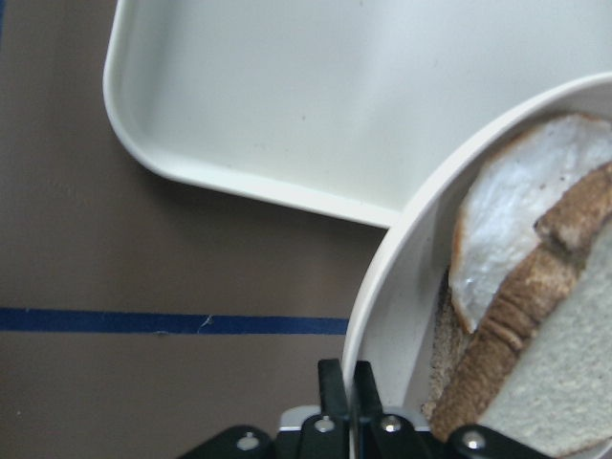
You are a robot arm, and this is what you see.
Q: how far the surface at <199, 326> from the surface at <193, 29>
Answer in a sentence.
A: The vector from the surface at <199, 326> to the surface at <193, 29> has a length of 0.13 m.
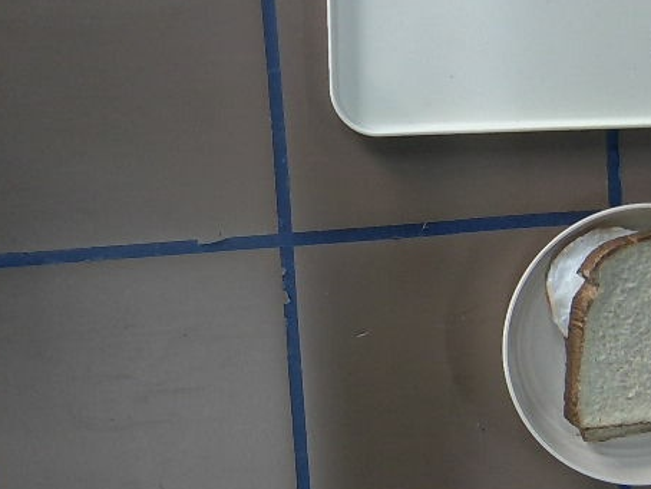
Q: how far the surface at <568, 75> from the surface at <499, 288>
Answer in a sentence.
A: The vector from the surface at <568, 75> to the surface at <499, 288> has a length of 0.16 m.
